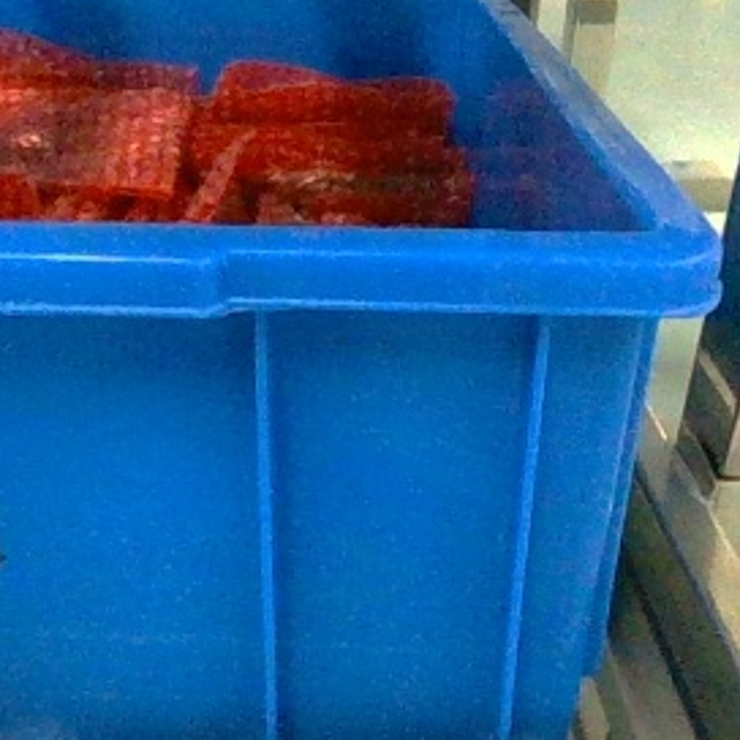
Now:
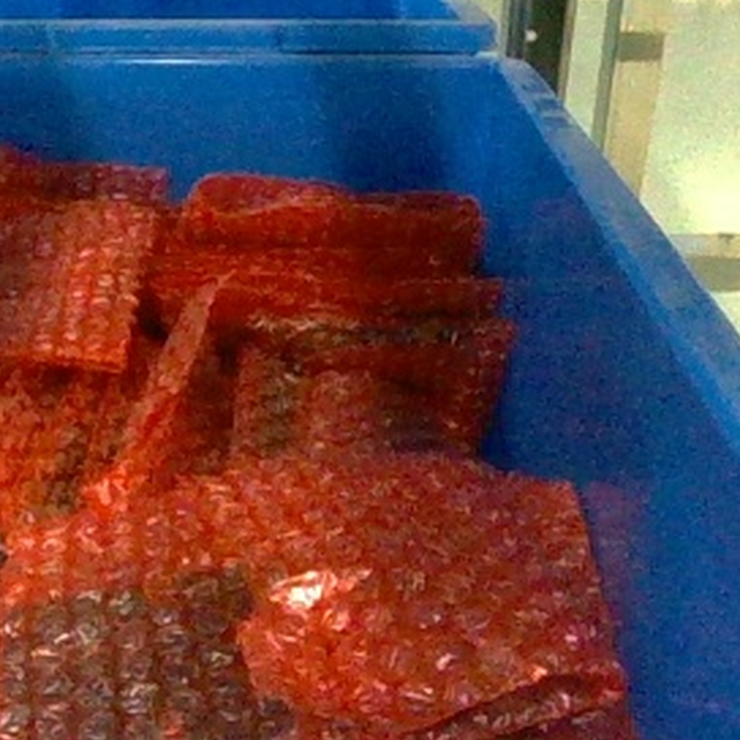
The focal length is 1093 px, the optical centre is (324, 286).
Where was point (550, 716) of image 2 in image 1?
hidden
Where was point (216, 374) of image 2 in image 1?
[241, 211]
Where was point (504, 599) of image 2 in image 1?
hidden
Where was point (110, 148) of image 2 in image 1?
[150, 50]
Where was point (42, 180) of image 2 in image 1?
[96, 76]
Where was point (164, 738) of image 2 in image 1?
hidden
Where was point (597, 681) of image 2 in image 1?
hidden
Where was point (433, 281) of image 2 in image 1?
[412, 145]
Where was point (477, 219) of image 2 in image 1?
[447, 98]
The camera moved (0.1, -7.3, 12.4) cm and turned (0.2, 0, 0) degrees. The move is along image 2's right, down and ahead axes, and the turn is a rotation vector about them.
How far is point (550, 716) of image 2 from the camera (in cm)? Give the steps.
In image 1: hidden, so can't triangulate
Depth by eye ~ 24.5 cm
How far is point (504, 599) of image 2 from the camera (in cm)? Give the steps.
In image 1: hidden, so can't triangulate
Depth by eye ~ 27.2 cm
